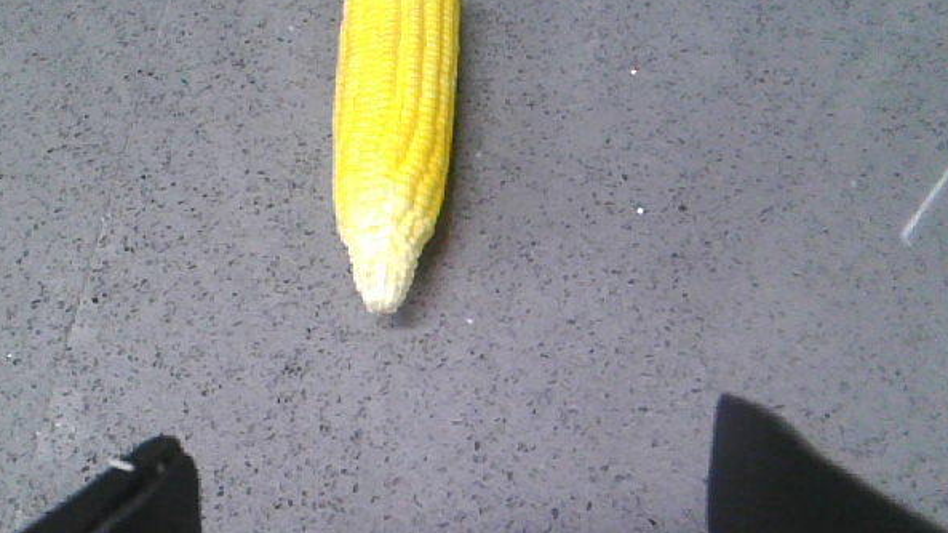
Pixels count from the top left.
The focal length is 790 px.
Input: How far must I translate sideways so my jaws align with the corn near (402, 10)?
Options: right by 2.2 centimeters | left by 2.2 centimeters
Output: left by 2.2 centimeters
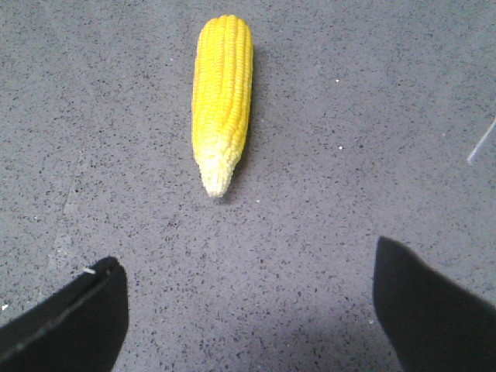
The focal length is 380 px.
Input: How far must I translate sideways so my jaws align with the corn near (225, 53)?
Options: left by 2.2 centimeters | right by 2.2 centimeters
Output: left by 2.2 centimeters
